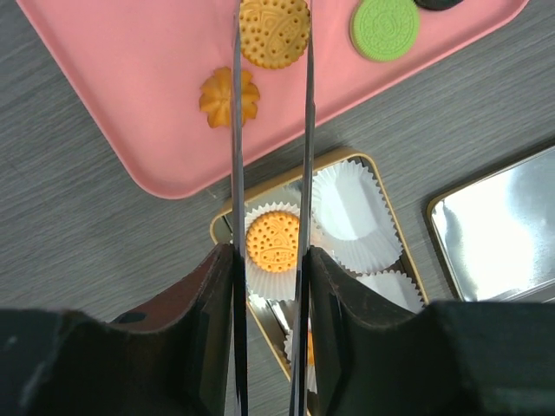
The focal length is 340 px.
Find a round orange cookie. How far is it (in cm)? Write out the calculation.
Pixel: (272, 236)
Edge pixels: (270, 271), (274, 211)
Apparent span = √((274 - 270)² + (271 - 211)²) = 60 px
True span ≈ 4.8 cm
Distance from the camera = focal length × true span / apparent span = 340 × 4.8 / 60 = 27.2 cm
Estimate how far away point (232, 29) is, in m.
0.23
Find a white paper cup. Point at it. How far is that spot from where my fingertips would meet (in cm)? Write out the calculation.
Where the fingertips would meet: at (270, 251), depth ≈ 14.9 cm
White paper cup: at (353, 217), depth ≈ 24.7 cm
Forward = object depth - fingertip depth = 24.7 - 14.9 = 9.8 cm
Right of the fingertips ≈ 5.8 cm
Down from the fingertips ≈ -1.3 cm
Distance = √(forward² + right² + down²) = √(9.8² + 5.8² + (-1.3)²) = 11.5 cm
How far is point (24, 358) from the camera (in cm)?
3.0
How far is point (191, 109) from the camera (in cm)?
24.6
